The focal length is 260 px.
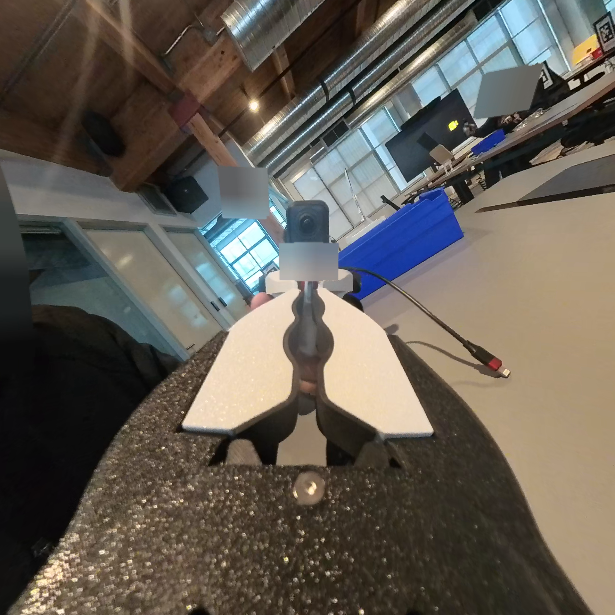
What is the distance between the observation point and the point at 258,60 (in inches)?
91.35

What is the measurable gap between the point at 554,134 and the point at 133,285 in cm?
367.9

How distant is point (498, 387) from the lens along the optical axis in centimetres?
17.7

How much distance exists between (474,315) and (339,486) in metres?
0.27

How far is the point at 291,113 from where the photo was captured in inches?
165.84

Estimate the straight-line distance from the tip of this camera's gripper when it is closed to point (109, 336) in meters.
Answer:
0.35

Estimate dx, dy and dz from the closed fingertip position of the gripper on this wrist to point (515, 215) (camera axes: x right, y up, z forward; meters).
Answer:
(0.341, 0.141, 0.280)

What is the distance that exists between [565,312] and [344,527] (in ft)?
0.81

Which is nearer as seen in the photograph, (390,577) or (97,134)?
(390,577)

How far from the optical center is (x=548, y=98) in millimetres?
3062

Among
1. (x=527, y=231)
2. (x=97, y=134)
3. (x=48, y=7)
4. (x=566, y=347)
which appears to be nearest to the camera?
(x=566, y=347)

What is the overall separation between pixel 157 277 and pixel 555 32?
803.1 centimetres

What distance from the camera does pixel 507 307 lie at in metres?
0.24

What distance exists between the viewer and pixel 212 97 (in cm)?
282.7

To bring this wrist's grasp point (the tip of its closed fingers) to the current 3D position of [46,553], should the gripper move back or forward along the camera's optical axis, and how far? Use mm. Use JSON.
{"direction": "forward", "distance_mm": 53}

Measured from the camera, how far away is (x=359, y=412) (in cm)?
6.6

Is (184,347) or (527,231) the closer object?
(527,231)

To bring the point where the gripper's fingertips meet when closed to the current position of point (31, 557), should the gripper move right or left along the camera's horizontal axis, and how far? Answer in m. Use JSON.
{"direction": "left", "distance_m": 0.203}

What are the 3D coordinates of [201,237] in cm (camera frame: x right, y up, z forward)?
(-180.3, 119.8, 439.5)

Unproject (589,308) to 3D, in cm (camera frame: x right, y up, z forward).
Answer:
(20.2, -0.1, 18.5)

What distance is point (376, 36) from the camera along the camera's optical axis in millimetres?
3857

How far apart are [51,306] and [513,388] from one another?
20.27 inches

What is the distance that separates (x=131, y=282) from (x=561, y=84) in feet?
18.58

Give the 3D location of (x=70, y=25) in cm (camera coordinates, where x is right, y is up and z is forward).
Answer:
(-180.0, 213.8, 195.9)

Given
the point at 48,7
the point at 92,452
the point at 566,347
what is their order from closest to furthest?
the point at 566,347
the point at 92,452
the point at 48,7

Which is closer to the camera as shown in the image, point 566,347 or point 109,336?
point 566,347

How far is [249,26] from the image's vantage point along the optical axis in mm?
2068
